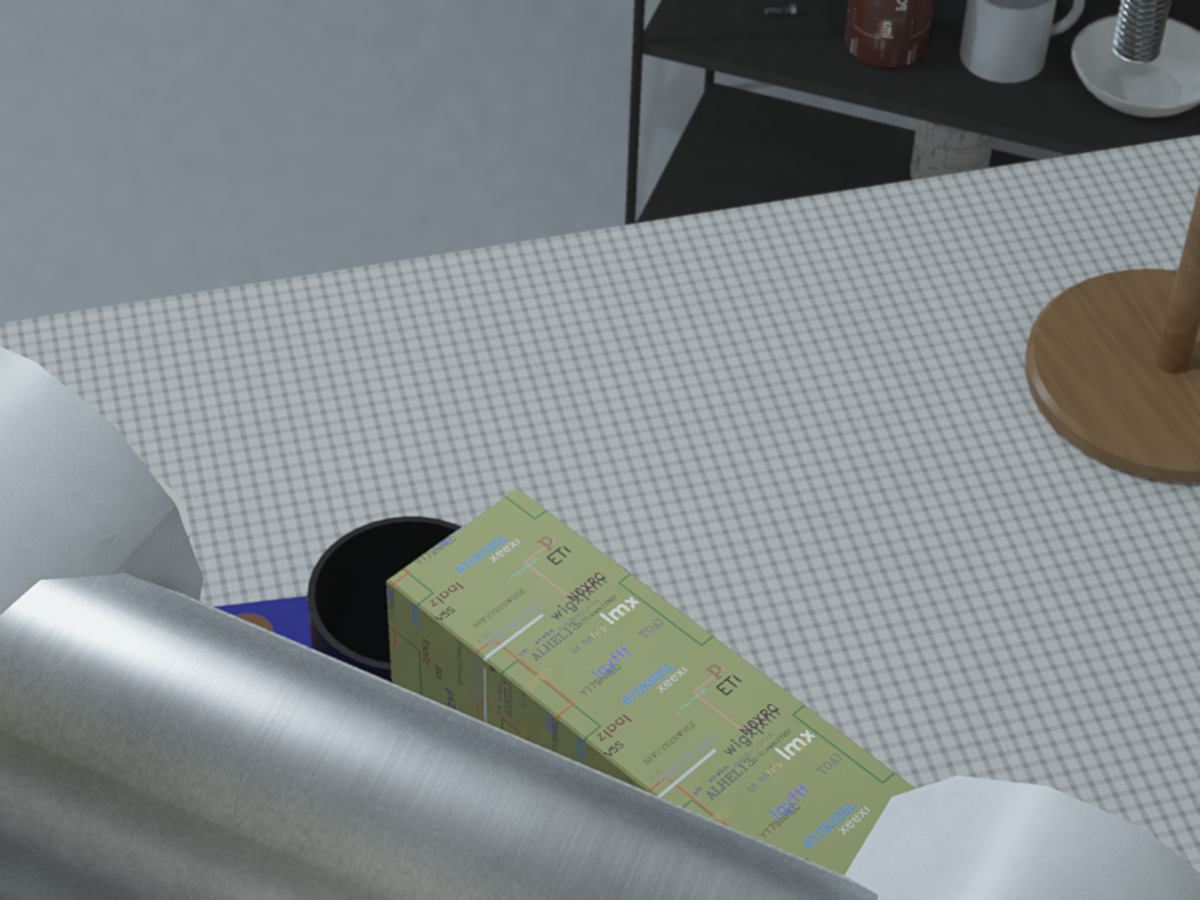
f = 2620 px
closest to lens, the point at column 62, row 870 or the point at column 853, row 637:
point at column 62, row 870
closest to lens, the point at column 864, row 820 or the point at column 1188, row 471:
point at column 864, row 820
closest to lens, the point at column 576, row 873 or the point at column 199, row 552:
point at column 576, row 873
